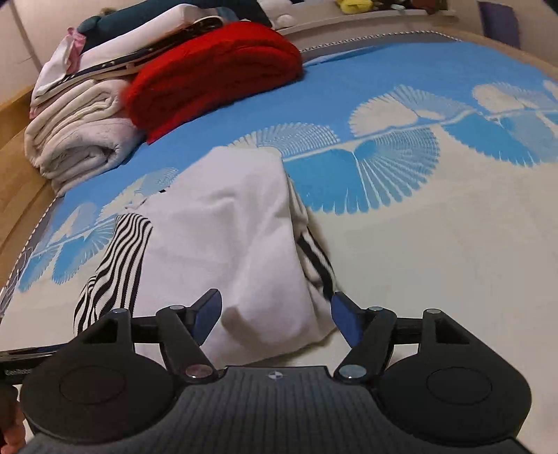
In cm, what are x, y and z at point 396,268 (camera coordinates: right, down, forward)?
(11.3, 3.2, 22.9)

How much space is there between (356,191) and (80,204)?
853mm

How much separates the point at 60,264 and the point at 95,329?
2.087ft

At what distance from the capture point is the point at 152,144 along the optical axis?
0.768 meters

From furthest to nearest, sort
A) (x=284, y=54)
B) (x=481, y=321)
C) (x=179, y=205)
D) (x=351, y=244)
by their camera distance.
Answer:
(x=284, y=54) > (x=351, y=244) > (x=179, y=205) > (x=481, y=321)

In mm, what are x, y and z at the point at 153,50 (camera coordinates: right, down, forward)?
(-419, -621, 647)

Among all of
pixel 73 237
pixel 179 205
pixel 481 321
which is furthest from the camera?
pixel 73 237

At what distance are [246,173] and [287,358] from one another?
16.8 centimetres

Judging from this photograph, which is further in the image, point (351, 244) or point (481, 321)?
point (351, 244)

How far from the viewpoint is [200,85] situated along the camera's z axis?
26.63 inches

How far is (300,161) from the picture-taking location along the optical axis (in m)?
0.400

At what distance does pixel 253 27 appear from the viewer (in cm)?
64.2

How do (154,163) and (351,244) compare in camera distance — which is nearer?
(351,244)

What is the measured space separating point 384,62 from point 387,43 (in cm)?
32.3

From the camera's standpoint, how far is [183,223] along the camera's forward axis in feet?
0.720

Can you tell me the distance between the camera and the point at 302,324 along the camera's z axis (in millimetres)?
194

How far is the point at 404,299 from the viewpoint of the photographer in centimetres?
20.6

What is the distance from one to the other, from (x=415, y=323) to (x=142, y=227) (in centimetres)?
24.9

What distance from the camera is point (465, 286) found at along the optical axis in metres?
0.187

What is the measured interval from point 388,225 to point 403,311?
0.328ft

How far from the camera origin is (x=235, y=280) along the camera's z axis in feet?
0.640

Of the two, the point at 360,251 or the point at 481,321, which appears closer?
the point at 481,321

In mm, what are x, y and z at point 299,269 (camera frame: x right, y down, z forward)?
(16, 26, 192)
